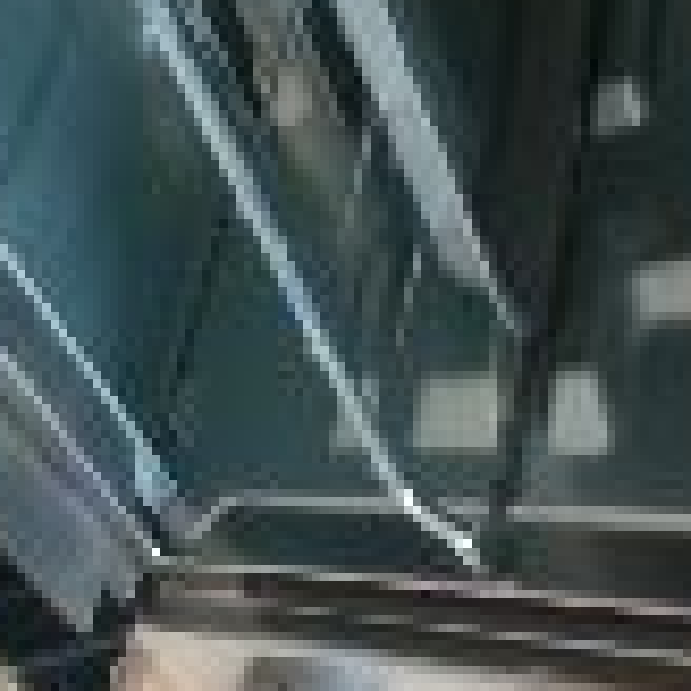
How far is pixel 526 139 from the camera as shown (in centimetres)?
21.5

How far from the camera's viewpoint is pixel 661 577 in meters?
0.185

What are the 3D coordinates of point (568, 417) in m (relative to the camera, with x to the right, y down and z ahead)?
(0.042, 0.010, 0.201)

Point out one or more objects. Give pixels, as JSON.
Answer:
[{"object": "rack bars", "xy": [290, 21]}]

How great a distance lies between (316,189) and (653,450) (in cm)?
9.7

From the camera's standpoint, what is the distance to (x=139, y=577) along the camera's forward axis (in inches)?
9.13

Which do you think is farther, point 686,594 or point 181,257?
point 181,257

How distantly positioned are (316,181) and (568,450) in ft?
0.286

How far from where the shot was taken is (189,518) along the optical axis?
228 millimetres

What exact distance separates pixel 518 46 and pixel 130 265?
92 millimetres

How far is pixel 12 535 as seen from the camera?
0.202 m

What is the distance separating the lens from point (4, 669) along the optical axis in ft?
0.724

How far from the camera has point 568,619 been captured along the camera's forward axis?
0.193 m

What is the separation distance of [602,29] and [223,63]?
9.4cm

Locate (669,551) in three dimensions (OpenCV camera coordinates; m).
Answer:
(0.056, 0.027, 0.185)

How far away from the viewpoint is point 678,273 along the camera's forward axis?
205 millimetres
